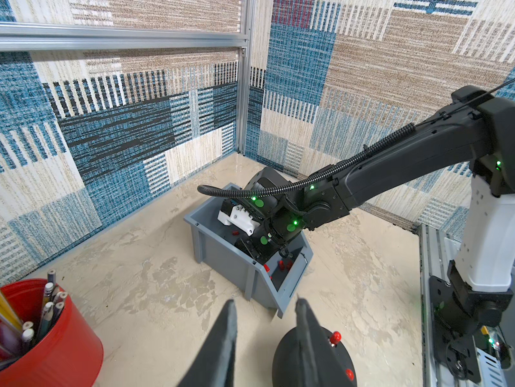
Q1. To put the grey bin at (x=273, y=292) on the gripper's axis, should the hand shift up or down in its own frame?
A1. down

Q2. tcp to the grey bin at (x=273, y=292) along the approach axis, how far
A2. 19.9 centimeters

